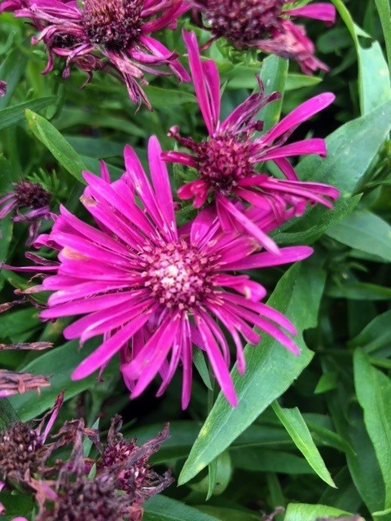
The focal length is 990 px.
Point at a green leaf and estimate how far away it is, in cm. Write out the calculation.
Location: (261, 369)
Opposite edges: (182, 483), (322, 271)
Size in the image = sqrt((322 - 182)^2 + (483 - 271)^2) = 254 px
Actual size ≈ 3.9 cm
Distance from the camera = focal length * actual size / size in the image = 990 * 3.9 / 254 = 15.2 cm
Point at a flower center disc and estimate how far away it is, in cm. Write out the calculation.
Location: (177, 275)
Opposite edges: (144, 250), (205, 296)
Size in the image = sqrt((205 - 144)^2 + (296 - 250)^2) = 76 px
Actual size ≈ 1.1 cm
Distance from the camera = focal length * actual size / size in the image = 990 * 1.1 / 76 = 14.3 cm
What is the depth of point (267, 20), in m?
0.137
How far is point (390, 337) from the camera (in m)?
0.174
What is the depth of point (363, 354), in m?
0.171
